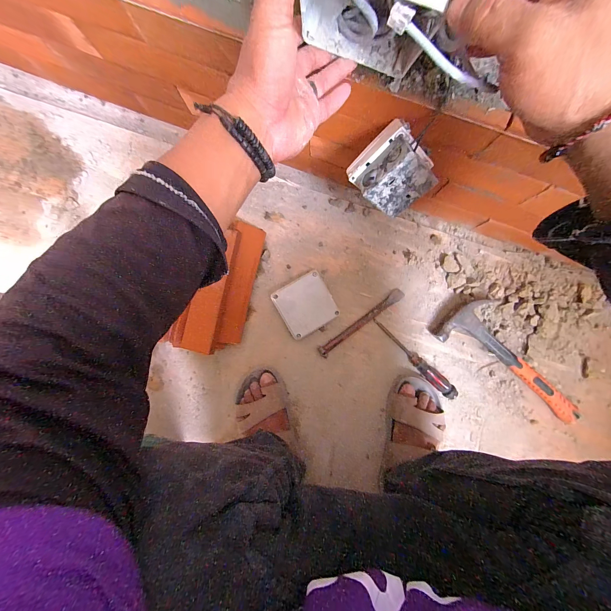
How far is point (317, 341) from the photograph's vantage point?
515mm

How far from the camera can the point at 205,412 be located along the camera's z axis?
1.737 ft

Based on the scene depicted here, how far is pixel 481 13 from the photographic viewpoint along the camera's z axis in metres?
0.143

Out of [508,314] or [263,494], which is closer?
[263,494]

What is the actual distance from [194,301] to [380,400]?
1.337 feet

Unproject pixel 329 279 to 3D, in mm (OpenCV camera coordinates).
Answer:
(49, -53, 517)

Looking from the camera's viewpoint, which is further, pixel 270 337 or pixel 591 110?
pixel 270 337

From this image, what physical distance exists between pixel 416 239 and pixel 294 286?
0.263m

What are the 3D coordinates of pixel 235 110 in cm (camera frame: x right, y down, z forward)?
(-5.0, -14.0, 18.4)

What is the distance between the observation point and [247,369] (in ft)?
1.700

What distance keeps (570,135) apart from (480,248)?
408 mm

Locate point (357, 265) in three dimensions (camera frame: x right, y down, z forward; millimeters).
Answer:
(104, -80, 511)

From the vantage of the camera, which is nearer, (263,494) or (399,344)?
(263,494)

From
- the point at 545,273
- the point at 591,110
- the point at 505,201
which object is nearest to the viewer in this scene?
the point at 591,110

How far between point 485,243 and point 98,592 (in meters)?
0.722

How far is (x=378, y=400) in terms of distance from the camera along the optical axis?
1.710 ft

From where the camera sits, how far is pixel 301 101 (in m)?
0.228

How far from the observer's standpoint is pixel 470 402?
0.522 meters

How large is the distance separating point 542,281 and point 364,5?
1.793ft

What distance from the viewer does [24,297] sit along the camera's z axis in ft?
0.488

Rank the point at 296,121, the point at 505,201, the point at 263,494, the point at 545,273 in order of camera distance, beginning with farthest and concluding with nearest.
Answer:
the point at 545,273 → the point at 505,201 → the point at 263,494 → the point at 296,121

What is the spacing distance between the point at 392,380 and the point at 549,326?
12.47 inches

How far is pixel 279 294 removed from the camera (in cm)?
49.4
